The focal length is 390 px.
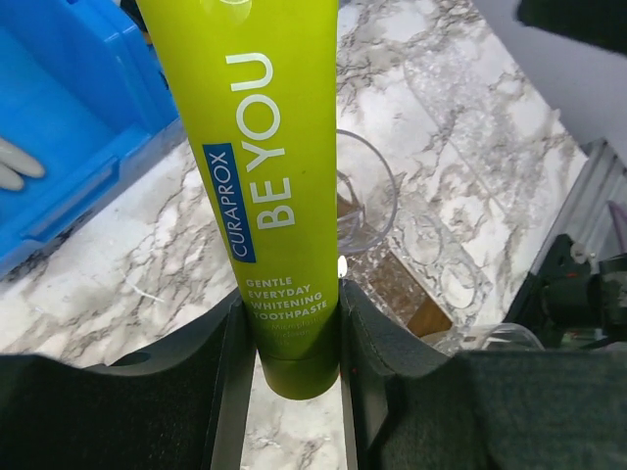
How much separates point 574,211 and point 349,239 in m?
0.441

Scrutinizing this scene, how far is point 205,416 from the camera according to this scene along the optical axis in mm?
75

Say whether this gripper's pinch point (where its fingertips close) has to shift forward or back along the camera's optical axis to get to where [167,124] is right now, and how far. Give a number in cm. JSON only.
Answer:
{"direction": "forward", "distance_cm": 12.1}

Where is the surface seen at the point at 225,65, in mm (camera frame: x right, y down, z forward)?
(-18, -35, 77)

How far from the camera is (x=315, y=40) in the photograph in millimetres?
79

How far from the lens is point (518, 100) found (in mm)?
538

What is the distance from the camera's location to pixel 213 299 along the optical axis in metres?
0.315

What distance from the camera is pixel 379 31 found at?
44.8 cm

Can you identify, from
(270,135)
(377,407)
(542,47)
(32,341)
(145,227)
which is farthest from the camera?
(542,47)

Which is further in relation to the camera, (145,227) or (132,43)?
(145,227)

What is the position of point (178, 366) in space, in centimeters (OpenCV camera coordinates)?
(-2.4, 2.2, 6.7)

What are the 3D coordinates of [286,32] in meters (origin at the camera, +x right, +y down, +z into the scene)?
(-0.006, -0.041, 0.076)

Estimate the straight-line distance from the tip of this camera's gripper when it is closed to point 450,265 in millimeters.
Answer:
184

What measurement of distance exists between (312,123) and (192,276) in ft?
0.828

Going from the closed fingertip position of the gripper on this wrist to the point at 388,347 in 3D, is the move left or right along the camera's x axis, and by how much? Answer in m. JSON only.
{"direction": "right", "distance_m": 0.022}

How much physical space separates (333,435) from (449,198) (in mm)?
283

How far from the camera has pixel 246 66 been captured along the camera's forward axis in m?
0.077

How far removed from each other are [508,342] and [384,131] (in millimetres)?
248

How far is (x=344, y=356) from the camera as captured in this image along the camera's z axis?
0.410 ft

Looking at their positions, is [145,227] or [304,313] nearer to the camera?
[304,313]

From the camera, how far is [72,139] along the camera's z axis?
11.32 inches

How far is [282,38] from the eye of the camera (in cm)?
7.6

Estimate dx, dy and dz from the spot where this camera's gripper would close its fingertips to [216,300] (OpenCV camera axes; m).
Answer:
(-0.076, 0.031, 0.167)

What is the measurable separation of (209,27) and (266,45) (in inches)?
0.45

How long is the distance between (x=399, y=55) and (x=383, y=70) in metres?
0.036

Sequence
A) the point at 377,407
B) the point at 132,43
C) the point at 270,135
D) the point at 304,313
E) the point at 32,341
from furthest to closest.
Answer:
the point at 32,341, the point at 132,43, the point at 304,313, the point at 270,135, the point at 377,407

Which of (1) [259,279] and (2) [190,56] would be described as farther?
(1) [259,279]
